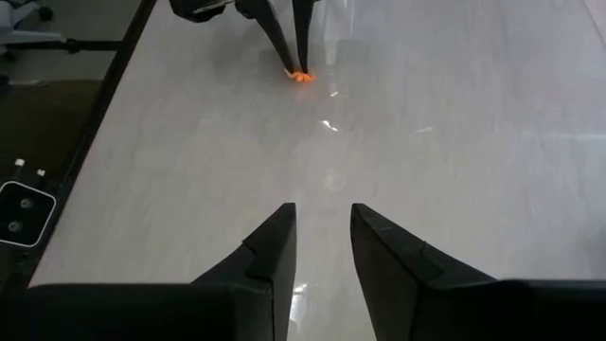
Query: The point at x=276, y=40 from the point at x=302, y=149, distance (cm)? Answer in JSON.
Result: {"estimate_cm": 10.4}
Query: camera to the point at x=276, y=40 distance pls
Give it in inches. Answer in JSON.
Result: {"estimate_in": 11.1}
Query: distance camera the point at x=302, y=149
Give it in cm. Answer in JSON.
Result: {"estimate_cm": 26.7}
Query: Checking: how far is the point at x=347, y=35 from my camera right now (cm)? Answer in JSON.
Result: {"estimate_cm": 32.0}
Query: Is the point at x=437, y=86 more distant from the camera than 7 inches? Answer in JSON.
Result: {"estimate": true}
